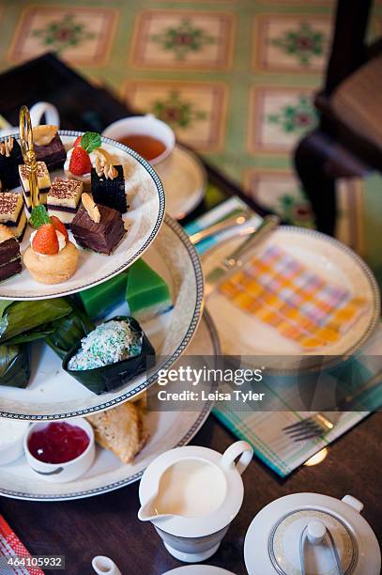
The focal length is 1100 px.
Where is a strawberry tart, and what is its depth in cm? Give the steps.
Pixel: (50, 250)
Edges: (41, 205), (56, 283)
Apparent size = sqrt((56 - 41)^2 + (283 - 205)^2) = 79 px
Physical size ≈ 6.1 cm
Distance = focal length * physical size / apparent size = 1100 * 6.1 / 79 = 84.9 cm
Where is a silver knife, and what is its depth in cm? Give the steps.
Pixel: (238, 256)
Edges: (205, 297), (277, 216)
Apparent size = sqrt((277 - 205)^2 + (297 - 216)^2) = 108 px
Physical size ≈ 11.1 cm
Distance = focal length * physical size / apparent size = 1100 * 11.1 / 108 = 113.1 cm
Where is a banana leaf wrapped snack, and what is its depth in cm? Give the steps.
Pixel: (110, 355)
Edges: (72, 376), (145, 335)
Apparent size = sqrt((145 - 72)^2 + (376 - 335)^2) = 84 px
Physical size ≈ 6.7 cm
Distance = focal length * physical size / apparent size = 1100 * 6.7 / 84 = 87.7 cm
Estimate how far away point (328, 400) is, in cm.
98.7
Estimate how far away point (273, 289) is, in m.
1.121
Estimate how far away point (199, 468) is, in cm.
86.9
